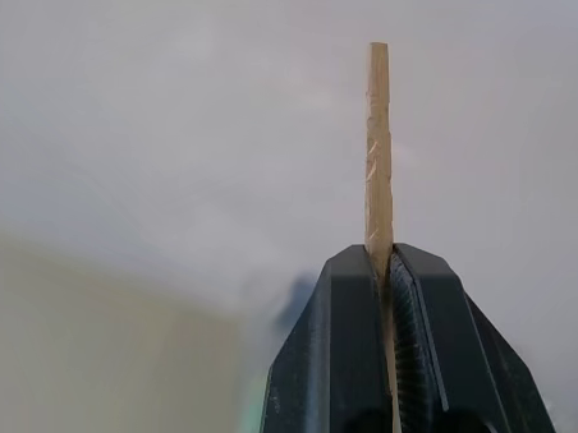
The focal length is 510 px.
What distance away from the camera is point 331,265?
0.079 metres

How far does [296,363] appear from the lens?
0.214 ft

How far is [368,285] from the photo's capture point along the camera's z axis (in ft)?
0.236

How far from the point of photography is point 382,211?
0.101 metres

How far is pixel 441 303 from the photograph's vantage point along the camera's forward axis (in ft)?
0.230

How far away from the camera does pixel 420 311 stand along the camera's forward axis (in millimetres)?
69

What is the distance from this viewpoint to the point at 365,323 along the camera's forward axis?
0.065m

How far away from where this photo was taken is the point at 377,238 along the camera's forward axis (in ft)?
0.314

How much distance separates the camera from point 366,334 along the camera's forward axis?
0.210ft
